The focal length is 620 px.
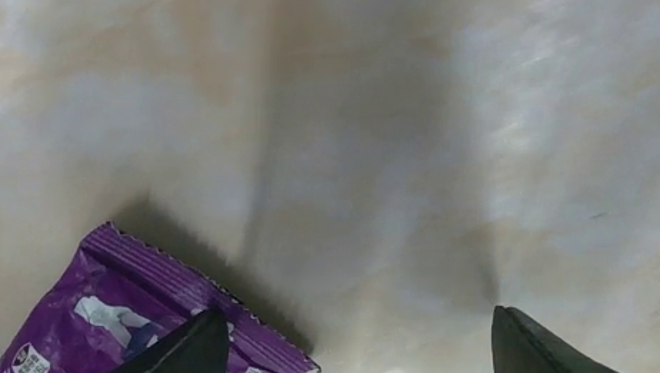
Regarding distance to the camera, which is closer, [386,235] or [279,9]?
[279,9]

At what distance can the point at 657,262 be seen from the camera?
145 mm

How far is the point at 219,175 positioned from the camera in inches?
5.27

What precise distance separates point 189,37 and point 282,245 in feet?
0.160

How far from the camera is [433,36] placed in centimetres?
12.2

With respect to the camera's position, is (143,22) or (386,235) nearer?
(143,22)

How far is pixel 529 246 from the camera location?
14.3 centimetres

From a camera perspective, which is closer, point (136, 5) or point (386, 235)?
point (136, 5)

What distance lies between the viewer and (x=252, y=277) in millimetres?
145

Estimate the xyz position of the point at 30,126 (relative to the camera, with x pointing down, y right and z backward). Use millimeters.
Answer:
(-12, -60, -129)

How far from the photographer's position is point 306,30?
0.121 m

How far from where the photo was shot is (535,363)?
111 millimetres

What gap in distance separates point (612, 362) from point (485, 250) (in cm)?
5.4

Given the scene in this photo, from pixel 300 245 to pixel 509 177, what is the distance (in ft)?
0.161

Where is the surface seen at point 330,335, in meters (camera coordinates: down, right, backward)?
(0.038, 0.000, -0.153)

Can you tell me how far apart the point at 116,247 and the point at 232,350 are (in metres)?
0.036

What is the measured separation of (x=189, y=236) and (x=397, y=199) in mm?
48

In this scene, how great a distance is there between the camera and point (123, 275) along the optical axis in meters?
0.134

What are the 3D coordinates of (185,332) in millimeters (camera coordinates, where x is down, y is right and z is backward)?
(30, -30, -126)

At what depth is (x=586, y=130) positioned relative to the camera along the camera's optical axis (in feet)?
0.428
